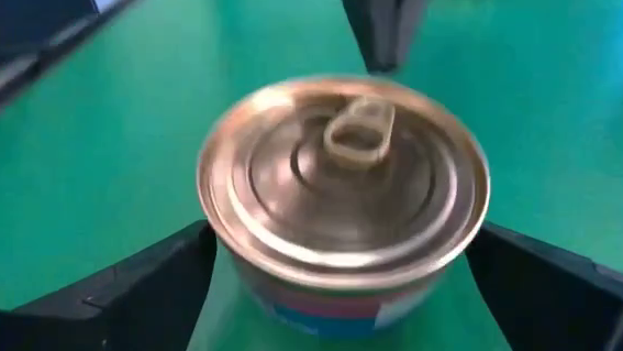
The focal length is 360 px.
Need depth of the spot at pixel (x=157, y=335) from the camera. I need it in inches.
Approximately 2.9 inches
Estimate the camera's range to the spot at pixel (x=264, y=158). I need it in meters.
Approximately 0.102 meters
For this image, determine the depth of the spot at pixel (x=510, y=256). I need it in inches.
Approximately 3.4 inches
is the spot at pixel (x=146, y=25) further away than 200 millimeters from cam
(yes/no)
Yes
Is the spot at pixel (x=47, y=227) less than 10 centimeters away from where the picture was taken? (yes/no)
No
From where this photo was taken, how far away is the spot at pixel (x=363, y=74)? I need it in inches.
Approximately 8.8 inches
